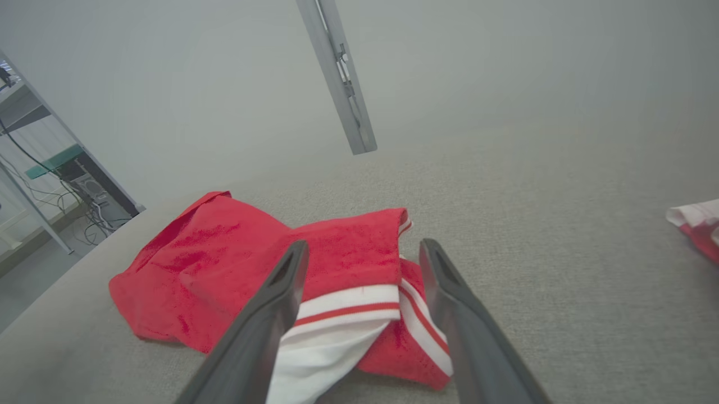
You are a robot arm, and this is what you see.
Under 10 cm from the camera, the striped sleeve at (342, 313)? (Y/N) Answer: N
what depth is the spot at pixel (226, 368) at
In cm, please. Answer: 5.7 cm
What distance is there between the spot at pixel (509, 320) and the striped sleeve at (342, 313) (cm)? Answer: 10.5 cm
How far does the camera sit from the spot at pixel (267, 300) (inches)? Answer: 2.9 in
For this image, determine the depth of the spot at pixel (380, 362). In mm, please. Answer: 143 mm
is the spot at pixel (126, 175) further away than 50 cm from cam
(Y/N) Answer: Y
